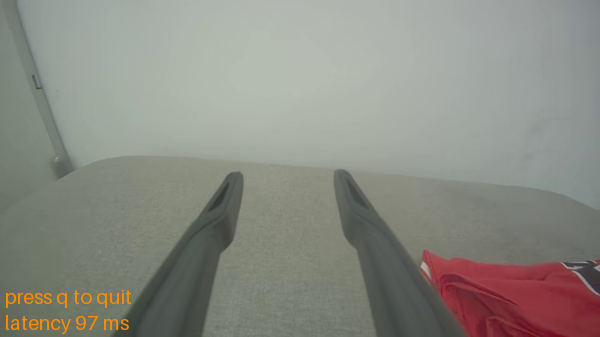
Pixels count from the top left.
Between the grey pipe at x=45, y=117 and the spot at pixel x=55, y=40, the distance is 219 mm.
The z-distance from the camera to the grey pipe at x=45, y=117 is 606 mm.
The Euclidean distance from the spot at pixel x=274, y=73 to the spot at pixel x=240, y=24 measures 130 mm.
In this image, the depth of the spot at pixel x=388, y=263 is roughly 62 mm.
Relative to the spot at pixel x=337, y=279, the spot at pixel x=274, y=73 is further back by 335 mm.
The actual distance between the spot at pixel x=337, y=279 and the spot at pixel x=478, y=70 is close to 648 mm.
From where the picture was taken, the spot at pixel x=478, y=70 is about 577 mm away.
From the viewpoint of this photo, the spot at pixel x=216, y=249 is 74 mm away.
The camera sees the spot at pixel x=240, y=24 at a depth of 532 mm.
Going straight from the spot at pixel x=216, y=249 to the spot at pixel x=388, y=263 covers 52 mm.
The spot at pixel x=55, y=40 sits 539 mm from the camera.
